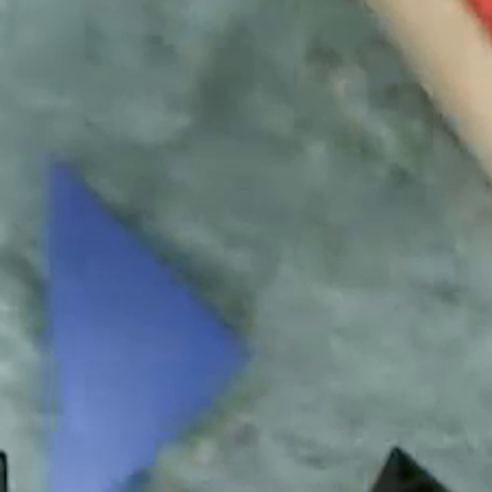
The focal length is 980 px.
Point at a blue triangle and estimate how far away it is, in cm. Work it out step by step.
Location: (146, 355)
Edge pixels: (53, 356), (243, 353)
Apparent size = sqrt((243 - 53)^2 + (356 - 353)^2) = 190 px
True size ≈ 3.1 cm
Depth = focal length * true size / apparent size = 980 * 3.1 / 190 = 16.0 cm
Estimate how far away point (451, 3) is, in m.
0.150
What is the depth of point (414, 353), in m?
0.171
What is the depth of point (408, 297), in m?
0.169
